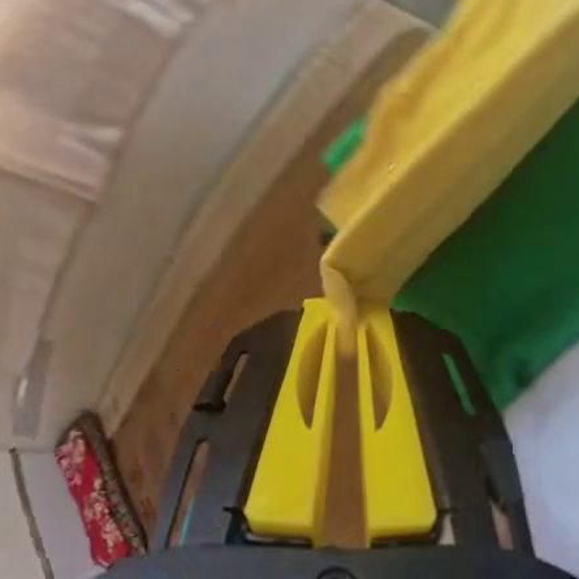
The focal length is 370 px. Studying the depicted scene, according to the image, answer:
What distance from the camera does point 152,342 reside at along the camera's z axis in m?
1.076

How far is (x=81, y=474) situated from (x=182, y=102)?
143.9 centimetres

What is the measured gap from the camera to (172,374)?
1.011 m

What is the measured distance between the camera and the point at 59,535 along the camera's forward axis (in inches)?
48.57

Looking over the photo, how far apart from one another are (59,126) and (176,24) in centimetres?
25.8

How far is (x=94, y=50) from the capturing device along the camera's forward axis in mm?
468

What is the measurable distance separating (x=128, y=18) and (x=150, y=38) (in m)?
0.049

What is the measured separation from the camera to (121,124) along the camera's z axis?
581mm

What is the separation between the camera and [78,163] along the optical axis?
0.601 meters

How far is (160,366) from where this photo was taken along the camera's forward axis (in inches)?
41.78

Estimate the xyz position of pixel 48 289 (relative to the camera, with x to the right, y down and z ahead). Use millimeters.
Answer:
(-592, -3, 810)

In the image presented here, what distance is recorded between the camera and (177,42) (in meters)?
0.506

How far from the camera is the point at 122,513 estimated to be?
45.78 inches

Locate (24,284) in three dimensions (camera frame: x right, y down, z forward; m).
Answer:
(-0.641, -0.015, 0.772)

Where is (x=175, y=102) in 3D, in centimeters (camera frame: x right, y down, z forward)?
(-20.8, -32.2, 58.8)

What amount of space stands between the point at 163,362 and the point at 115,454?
0.593 m
